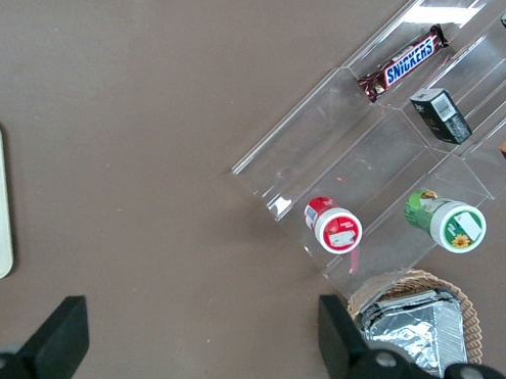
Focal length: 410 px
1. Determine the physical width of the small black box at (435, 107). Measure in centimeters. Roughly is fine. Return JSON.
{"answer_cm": 4}
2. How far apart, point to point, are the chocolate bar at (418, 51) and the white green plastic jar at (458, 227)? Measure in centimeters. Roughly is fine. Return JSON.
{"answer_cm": 25}
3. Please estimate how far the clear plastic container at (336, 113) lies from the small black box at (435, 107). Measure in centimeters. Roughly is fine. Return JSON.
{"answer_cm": 16}
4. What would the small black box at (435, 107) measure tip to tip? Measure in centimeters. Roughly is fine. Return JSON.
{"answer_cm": 8}
